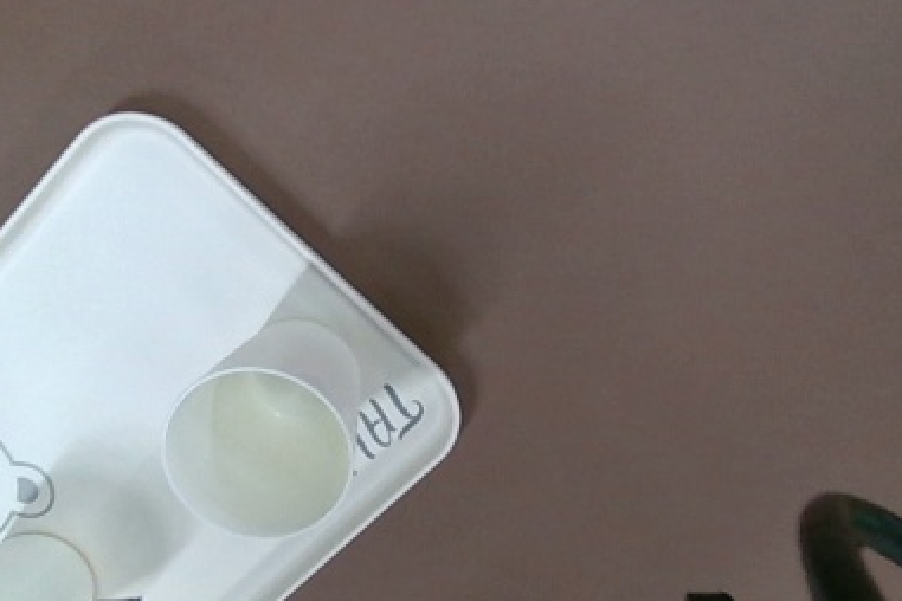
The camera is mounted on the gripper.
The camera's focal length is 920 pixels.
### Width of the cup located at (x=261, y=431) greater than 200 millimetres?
No

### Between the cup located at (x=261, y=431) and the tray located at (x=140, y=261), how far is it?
98 millimetres

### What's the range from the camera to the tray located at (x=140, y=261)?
425 millimetres

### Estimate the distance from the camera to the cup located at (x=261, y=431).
410 millimetres

